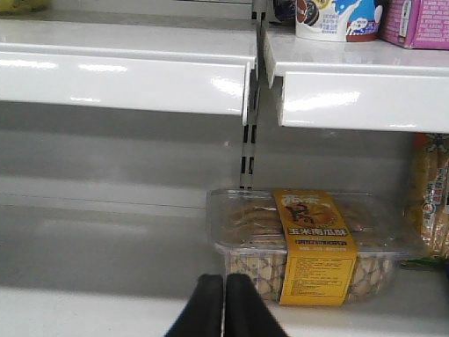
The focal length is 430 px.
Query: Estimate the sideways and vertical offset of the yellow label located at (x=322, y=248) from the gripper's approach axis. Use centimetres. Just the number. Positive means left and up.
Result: (-11, -14)
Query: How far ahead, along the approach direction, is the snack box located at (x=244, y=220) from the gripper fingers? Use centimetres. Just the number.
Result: 37
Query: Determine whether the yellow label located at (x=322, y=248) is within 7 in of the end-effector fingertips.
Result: No
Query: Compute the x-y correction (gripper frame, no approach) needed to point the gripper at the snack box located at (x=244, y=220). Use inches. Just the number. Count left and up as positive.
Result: (-1, -6)
